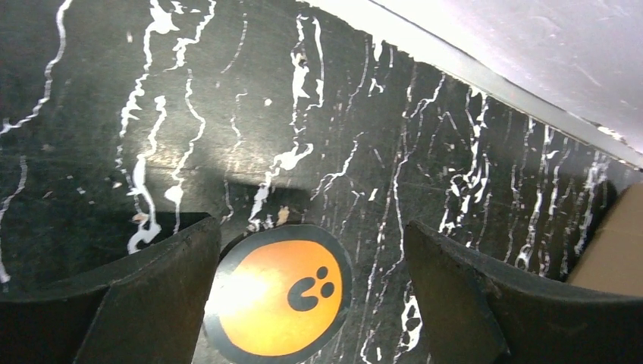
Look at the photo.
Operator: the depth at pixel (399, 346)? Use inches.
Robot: approx. 9.4 inches
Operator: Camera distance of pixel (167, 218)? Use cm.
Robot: approx. 14.0 centimetres
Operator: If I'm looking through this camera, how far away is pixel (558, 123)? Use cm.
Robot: approx. 33.5 centimetres
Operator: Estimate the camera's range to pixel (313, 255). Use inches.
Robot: approx. 7.2 inches
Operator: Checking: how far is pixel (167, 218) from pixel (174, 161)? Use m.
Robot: approx. 0.024 metres
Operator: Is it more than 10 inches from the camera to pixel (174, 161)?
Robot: no
